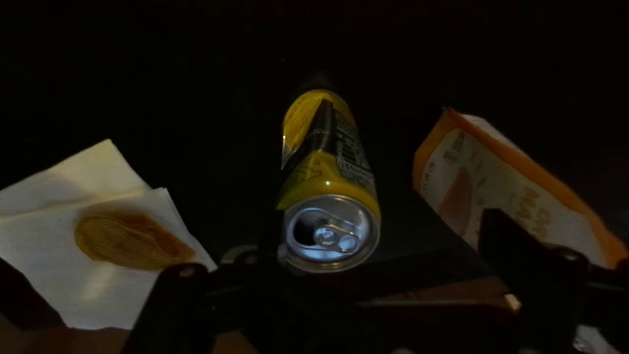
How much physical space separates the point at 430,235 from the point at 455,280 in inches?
3.45

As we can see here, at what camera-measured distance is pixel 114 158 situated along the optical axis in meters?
0.30

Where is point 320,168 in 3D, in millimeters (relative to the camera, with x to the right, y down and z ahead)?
(3, -4, 172)

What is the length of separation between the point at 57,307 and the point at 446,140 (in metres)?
0.43

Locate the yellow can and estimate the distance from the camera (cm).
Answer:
(326, 162), 17.6 cm

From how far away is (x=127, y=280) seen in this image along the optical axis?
1.224ft

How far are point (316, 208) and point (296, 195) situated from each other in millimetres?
11

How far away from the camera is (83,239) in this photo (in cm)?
33.8

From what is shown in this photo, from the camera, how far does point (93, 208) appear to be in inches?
12.78

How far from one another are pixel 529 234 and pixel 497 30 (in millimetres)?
206

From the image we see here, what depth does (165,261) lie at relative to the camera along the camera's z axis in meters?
0.35

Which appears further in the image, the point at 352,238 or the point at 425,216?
the point at 425,216

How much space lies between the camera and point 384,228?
14.76 inches

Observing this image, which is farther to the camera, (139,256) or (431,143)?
(139,256)

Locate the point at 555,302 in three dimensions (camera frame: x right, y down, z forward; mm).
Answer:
(58, 30, 86)

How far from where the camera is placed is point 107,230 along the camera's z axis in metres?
0.33

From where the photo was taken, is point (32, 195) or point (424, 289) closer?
point (32, 195)

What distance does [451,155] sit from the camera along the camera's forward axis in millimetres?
286
